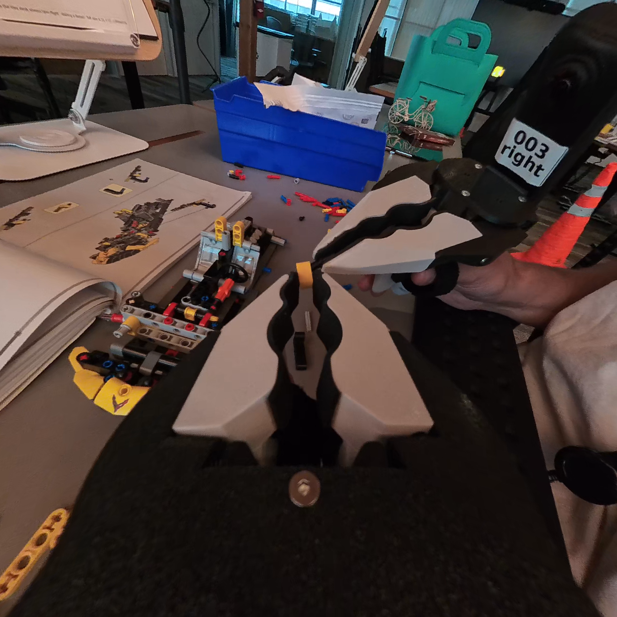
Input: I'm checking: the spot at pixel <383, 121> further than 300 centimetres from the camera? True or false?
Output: False
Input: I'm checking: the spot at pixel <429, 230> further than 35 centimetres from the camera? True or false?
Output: False
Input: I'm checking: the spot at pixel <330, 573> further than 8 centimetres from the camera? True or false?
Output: False
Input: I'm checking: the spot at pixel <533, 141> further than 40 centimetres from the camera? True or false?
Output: False
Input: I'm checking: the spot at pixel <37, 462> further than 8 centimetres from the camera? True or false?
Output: True
